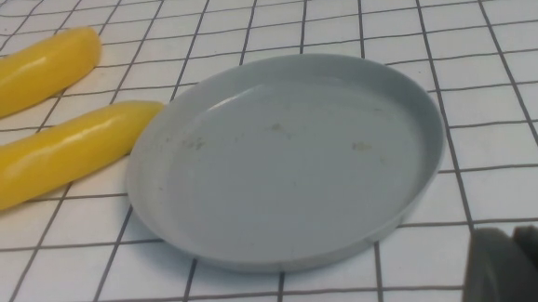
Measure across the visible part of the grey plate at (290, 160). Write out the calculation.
True span ≈ 18.9 cm
Edge pixels: (133, 202), (442, 125)
Apparent span = √((442 − 133)² + (202 − 125)²) = 318 px
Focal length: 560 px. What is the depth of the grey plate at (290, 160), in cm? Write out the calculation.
Distance = focal length × true span ÷ apparent span = 560 × 18.9 ÷ 318 = 33.3 cm
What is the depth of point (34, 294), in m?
0.31
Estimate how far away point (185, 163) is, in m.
0.37
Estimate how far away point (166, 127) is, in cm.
38.1
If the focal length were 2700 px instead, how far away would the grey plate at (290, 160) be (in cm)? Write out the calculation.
Distance = focal length × true span ÷ apparent span = 2700 × 18.9 ÷ 318 = 160.5 cm
